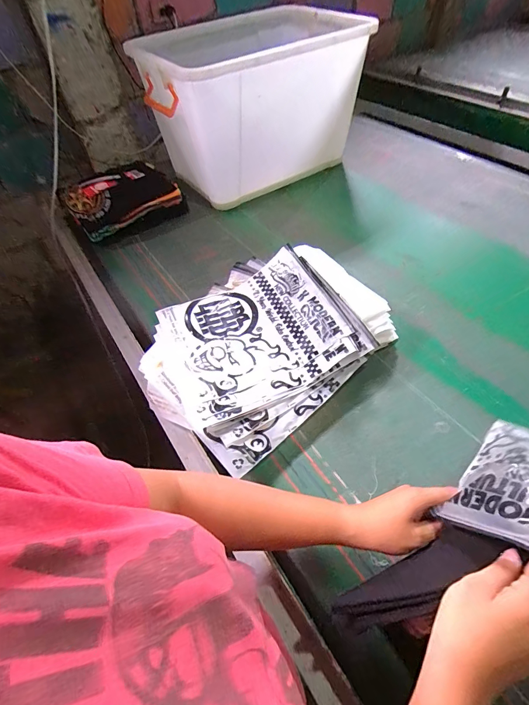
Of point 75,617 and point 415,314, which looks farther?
point 415,314

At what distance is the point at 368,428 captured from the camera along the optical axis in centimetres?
59.1

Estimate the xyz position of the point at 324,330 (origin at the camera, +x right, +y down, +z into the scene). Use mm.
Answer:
(108, -40, 639)

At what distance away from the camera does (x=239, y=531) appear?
0.379m

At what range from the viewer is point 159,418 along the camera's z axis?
62.3 cm

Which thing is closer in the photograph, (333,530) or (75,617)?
(75,617)

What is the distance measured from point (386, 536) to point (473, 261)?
2.444ft

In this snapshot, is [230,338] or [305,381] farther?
[230,338]

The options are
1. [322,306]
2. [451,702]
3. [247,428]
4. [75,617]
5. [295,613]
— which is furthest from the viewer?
[322,306]

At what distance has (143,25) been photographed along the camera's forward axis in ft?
6.220

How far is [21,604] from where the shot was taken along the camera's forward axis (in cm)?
17.0

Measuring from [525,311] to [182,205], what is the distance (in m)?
0.929

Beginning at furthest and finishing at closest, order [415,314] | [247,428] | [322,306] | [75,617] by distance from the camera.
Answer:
[415,314] → [322,306] → [247,428] → [75,617]

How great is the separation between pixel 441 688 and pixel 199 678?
0.623 ft

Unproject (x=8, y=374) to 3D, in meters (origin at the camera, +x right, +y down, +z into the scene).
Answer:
(-0.677, 0.059, 0.935)

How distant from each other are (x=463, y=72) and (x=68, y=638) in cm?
280.9

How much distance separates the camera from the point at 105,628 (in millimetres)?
191

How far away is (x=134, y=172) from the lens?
3.384 ft

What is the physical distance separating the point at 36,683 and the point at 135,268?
879 mm

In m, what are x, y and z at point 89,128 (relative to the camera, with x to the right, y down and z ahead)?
(-0.795, -1.018, 1.606)

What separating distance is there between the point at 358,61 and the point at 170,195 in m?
0.664

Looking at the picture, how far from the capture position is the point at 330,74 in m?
1.029

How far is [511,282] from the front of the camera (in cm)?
81.0
